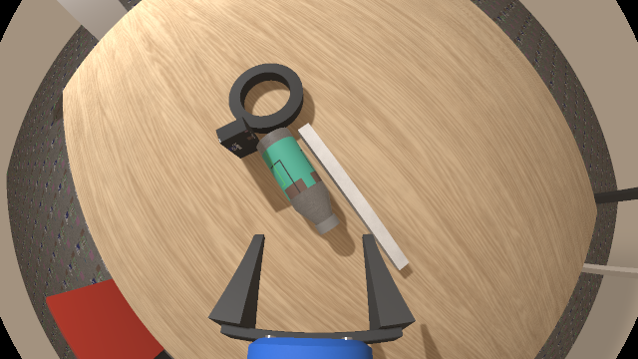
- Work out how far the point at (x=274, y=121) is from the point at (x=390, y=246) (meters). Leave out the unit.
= 0.233
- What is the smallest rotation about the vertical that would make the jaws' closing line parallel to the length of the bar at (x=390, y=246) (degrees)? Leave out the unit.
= 55
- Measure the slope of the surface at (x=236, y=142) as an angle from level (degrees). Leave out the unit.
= 90
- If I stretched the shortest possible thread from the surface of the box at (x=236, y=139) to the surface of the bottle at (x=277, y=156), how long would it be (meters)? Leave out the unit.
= 0.005
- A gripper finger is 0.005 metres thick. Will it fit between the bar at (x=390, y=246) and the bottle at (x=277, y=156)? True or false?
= True
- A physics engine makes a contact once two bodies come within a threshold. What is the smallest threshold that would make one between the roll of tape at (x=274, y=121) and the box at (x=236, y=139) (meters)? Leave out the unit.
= 0.007
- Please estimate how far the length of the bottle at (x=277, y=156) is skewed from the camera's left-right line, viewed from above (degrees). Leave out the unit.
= 57
